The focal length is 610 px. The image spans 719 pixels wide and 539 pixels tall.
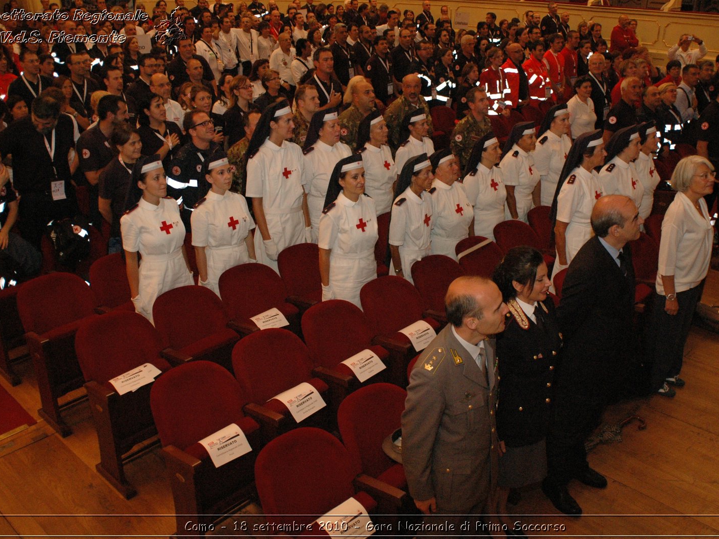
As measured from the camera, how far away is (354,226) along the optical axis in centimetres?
436

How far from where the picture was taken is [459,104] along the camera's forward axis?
9546 millimetres

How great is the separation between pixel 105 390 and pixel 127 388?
0.12 meters

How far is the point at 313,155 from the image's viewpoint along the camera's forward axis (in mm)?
5380

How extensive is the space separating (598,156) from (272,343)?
3.10 metres

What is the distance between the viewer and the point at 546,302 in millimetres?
3011

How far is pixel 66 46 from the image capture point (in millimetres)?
10602

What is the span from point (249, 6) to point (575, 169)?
558 inches

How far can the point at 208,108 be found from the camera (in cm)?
576

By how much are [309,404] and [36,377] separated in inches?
80.9

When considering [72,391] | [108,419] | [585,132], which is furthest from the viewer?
[585,132]

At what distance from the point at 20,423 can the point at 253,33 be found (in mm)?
9941

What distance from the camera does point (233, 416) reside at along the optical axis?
10.8ft

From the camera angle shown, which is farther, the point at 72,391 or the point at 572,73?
the point at 572,73

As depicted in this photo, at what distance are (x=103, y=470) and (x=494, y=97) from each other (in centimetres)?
779

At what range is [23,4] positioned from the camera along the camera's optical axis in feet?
57.4

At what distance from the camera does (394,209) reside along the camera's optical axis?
15.0ft

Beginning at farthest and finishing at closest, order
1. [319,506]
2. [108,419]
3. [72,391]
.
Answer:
1. [72,391]
2. [108,419]
3. [319,506]

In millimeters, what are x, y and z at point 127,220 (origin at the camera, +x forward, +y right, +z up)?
(4087, -1538, 325)

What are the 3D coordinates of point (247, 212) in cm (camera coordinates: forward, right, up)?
(459, -84, 43)

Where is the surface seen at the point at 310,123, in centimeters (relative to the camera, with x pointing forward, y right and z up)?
(541, -43, 130)

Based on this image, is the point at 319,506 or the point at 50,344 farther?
the point at 50,344

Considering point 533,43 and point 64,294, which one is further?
point 533,43
